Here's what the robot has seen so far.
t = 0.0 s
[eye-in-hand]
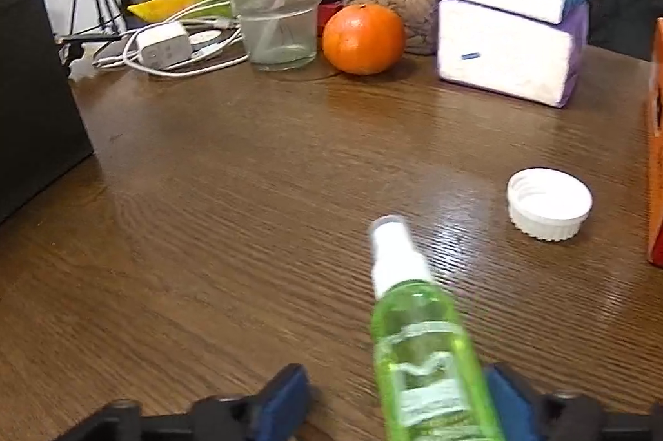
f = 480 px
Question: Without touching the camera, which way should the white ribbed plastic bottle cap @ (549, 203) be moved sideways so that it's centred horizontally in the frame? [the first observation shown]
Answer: left

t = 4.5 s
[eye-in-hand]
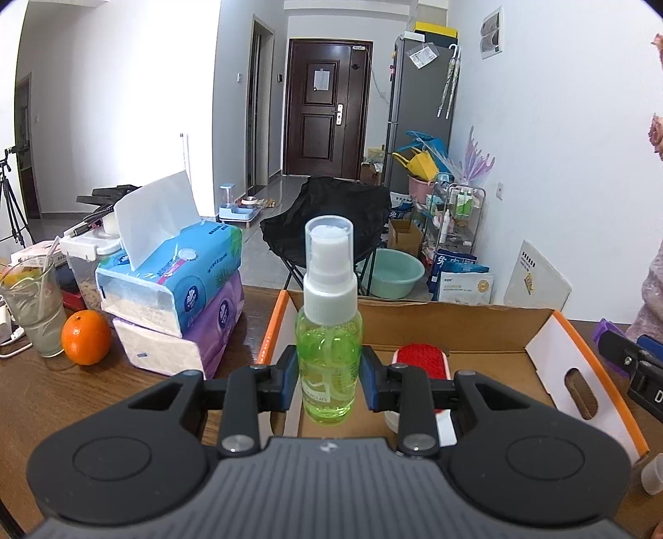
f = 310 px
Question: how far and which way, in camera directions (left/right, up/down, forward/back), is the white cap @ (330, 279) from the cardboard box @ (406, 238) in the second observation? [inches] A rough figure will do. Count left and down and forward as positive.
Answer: 20, 10, -76

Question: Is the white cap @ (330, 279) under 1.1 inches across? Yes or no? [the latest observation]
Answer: yes

